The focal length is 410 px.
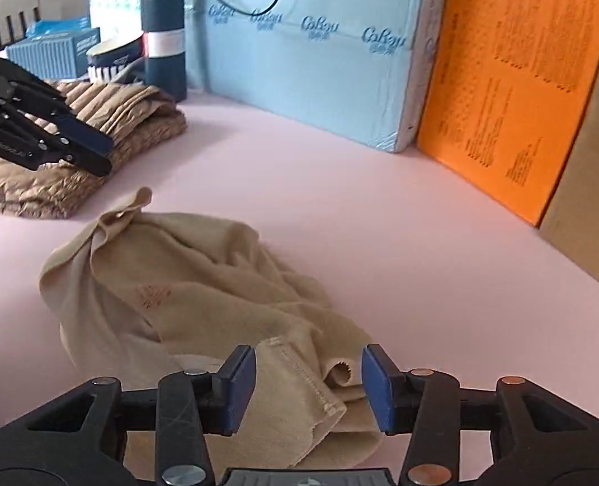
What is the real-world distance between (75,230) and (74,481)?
371 millimetres

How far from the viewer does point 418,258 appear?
0.364 metres

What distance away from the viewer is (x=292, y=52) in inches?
20.58

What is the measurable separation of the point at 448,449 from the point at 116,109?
1.733 feet

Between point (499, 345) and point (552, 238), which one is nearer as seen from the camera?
point (499, 345)

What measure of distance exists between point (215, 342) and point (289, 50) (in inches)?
16.79

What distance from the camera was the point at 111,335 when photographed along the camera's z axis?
0.261m

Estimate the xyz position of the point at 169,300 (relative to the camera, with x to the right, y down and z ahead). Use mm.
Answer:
(-84, 37, 260)

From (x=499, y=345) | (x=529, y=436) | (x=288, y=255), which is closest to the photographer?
(x=529, y=436)

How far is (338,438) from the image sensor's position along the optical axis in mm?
228

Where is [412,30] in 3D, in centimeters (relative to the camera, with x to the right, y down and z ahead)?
(12.6, -24.1, 41.7)

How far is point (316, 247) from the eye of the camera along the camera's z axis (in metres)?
0.367

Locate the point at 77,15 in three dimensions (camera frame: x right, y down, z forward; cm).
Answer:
(-130.9, -135.3, 195.0)

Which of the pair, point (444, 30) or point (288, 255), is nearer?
point (288, 255)

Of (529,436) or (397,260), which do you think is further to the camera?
(397,260)

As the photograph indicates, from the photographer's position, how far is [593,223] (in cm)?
34.6

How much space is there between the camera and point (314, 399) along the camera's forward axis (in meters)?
0.196

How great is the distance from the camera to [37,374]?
0.246m

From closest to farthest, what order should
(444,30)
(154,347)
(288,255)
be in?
(154,347) < (288,255) < (444,30)

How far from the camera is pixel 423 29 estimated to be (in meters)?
0.420

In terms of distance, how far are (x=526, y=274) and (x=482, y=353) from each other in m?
0.121

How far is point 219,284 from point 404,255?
0.553 ft

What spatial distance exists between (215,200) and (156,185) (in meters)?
0.075
